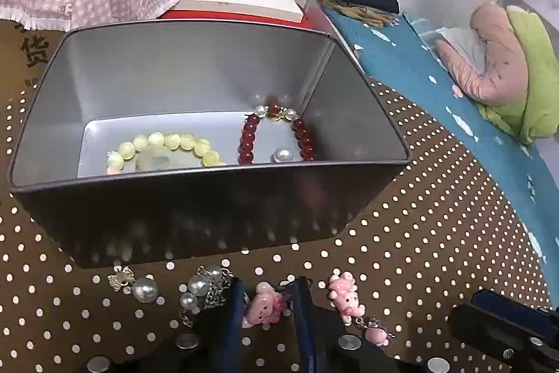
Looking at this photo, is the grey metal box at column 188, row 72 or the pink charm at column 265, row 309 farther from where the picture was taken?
The grey metal box
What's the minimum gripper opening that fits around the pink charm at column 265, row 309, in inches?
0.6 inches
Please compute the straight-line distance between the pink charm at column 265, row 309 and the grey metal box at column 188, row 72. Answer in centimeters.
12.9 centimeters
